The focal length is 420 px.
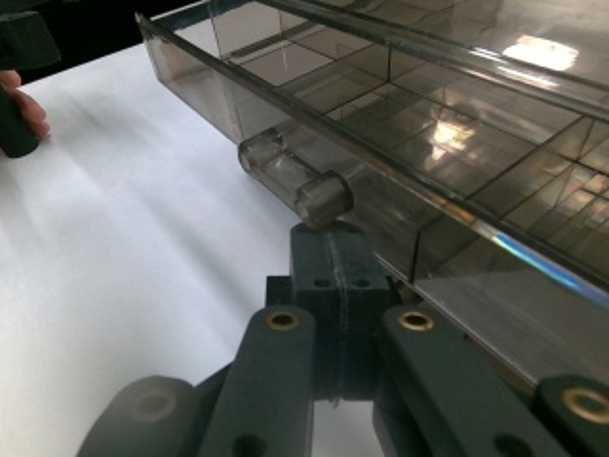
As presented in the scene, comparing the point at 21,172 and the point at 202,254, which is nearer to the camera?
the point at 202,254

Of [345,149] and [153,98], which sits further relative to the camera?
[153,98]

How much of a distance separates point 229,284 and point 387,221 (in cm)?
12.0

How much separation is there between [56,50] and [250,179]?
0.118m

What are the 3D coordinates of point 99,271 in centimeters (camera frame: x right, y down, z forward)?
(-10.4, 2.2, 20.4)

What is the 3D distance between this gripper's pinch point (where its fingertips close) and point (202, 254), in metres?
0.109

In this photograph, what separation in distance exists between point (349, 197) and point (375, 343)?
0.034m

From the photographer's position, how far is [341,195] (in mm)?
95

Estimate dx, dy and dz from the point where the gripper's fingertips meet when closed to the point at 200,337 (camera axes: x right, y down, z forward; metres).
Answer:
(-0.048, 0.040, 0.060)

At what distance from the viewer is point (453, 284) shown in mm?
79

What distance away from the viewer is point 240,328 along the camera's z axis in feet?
0.573

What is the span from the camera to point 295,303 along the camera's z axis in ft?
0.258

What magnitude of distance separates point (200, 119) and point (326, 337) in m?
0.257

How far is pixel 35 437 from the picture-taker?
15.0 cm

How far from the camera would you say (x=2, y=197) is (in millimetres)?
258

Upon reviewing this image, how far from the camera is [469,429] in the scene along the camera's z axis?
46 mm

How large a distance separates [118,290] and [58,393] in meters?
0.051

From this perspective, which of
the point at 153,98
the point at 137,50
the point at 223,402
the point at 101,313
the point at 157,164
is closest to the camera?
the point at 223,402

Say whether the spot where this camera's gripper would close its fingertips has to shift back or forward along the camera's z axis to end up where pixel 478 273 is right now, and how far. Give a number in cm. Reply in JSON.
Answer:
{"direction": "back", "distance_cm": 4.1}

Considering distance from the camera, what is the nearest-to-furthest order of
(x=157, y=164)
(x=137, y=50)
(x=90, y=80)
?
(x=157, y=164), (x=90, y=80), (x=137, y=50)

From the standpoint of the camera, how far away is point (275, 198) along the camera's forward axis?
231 mm

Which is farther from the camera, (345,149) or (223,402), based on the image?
(345,149)

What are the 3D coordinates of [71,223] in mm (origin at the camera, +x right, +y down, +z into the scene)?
(-135, -3, 232)

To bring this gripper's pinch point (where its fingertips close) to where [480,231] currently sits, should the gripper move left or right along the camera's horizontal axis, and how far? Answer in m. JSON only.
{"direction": "right", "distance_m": 0.024}

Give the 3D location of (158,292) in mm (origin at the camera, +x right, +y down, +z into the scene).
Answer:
(-69, 30, 192)

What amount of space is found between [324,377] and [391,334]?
0.060 ft

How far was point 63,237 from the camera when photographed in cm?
22.5
